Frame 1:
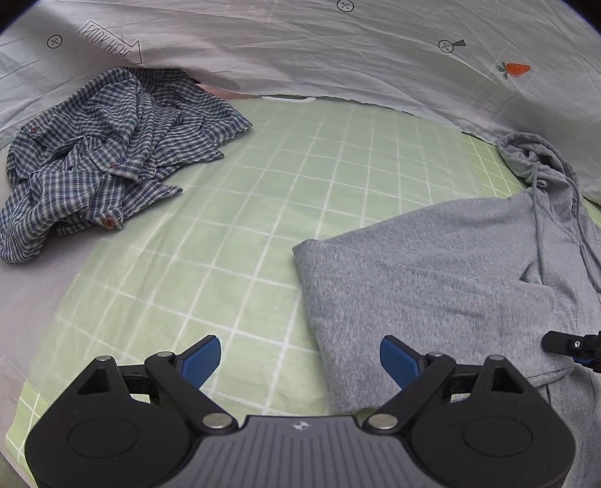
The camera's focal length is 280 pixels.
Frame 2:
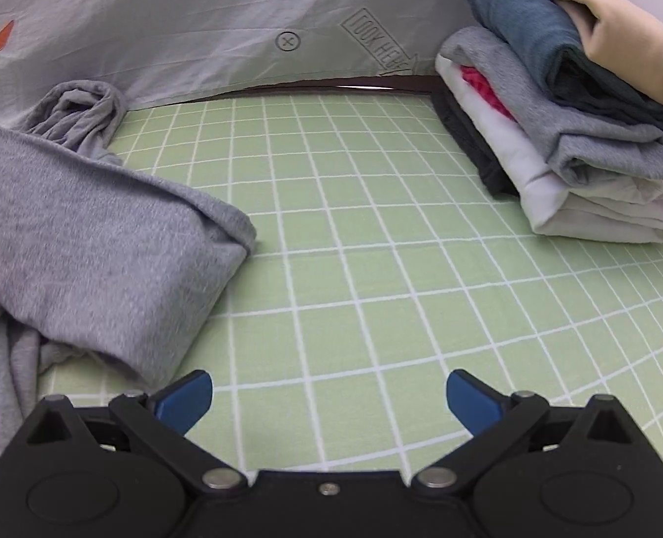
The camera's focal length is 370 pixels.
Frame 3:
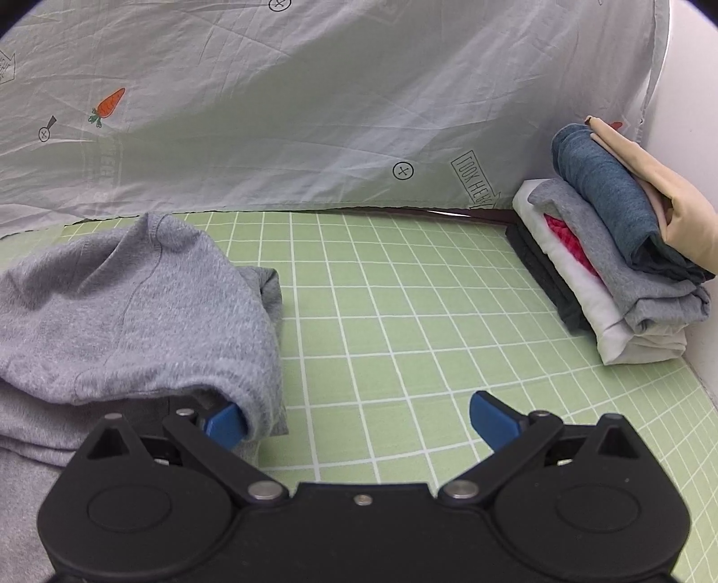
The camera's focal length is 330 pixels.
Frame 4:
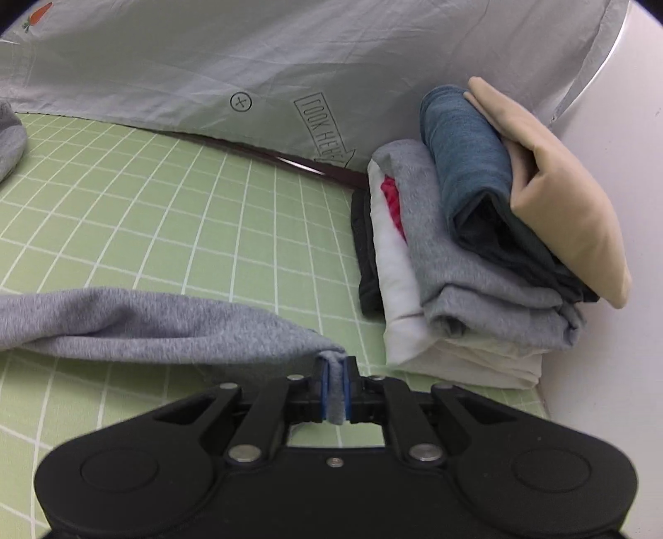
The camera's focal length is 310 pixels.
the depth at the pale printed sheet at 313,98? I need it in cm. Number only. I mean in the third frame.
37.2
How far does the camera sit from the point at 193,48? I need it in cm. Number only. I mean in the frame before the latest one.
28.6
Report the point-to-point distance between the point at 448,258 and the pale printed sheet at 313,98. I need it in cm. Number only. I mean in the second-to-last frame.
28.2
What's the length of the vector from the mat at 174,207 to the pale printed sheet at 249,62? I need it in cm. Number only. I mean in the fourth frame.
22.1
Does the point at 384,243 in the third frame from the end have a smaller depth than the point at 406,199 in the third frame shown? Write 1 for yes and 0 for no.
1
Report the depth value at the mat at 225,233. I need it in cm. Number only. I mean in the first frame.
24.9
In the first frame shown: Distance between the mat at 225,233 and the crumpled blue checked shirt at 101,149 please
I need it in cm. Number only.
21.9
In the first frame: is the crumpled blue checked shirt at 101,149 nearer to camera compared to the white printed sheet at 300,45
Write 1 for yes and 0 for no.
1
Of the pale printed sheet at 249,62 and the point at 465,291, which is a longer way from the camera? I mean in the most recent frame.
pale printed sheet at 249,62
